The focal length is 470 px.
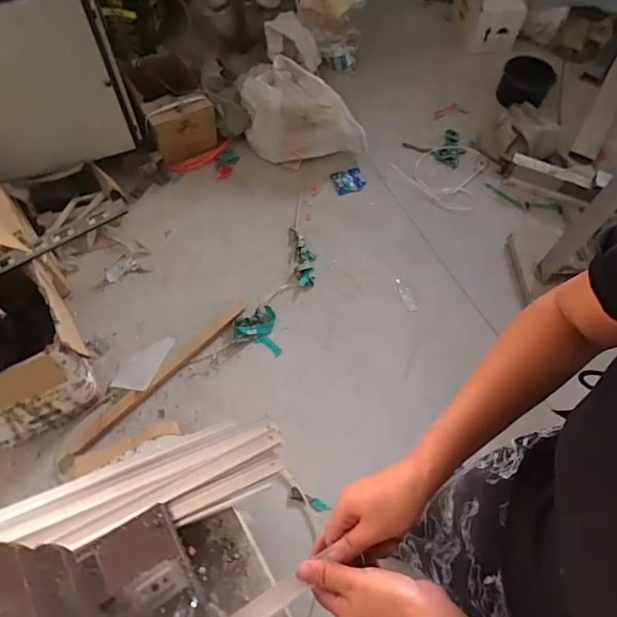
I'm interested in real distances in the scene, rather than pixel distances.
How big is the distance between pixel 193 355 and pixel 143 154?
0.83 meters

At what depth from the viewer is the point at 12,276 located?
1.29m

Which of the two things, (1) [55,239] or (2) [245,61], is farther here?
(2) [245,61]

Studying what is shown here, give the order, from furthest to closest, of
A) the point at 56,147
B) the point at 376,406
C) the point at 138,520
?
the point at 56,147, the point at 376,406, the point at 138,520

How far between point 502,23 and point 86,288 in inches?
78.97

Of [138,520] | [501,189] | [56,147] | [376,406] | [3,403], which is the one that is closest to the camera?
[138,520]

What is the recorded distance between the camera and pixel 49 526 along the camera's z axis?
1.579 feet

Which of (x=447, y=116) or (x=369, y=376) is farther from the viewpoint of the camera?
(x=447, y=116)

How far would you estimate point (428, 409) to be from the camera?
149.3cm

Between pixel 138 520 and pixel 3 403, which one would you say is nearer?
pixel 138 520

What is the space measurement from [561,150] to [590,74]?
1.697 ft

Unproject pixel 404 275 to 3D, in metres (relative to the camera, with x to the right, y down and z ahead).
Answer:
(0.350, -0.120, 1.708)

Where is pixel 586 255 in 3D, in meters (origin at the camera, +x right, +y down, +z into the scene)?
(0.942, -0.179, 1.586)

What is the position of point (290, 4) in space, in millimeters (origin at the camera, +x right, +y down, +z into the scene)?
(-74, -1252, 1932)

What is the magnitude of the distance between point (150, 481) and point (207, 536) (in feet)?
0.28

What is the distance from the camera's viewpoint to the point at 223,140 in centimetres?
191.3

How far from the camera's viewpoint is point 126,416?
4.744 feet

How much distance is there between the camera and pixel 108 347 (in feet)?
5.08

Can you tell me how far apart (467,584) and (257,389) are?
3.572 ft

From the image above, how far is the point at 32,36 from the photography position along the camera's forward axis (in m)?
1.32

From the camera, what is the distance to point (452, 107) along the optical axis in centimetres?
200.3

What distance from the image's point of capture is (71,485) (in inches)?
20.13

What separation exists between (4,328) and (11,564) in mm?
1257
